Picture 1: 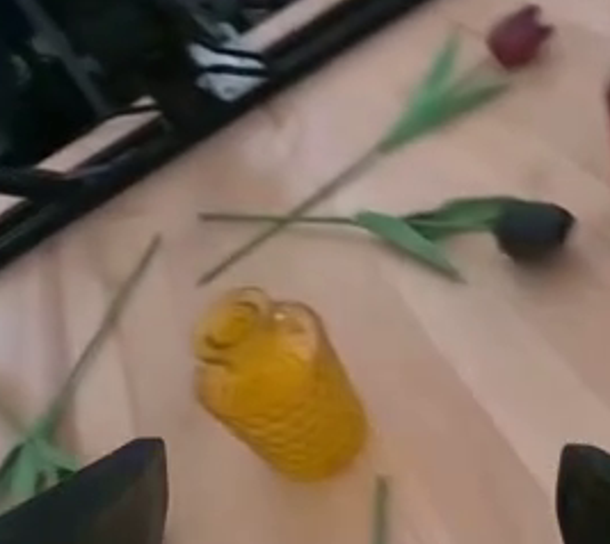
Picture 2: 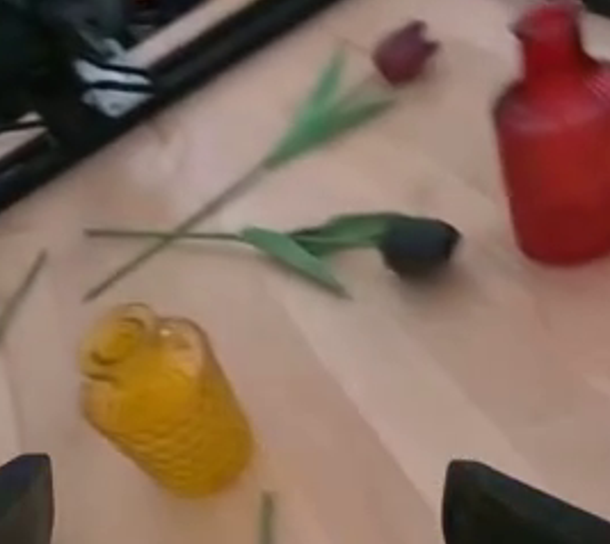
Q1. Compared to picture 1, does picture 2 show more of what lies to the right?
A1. yes

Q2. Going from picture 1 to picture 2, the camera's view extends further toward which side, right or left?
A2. right

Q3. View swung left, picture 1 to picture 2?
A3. no

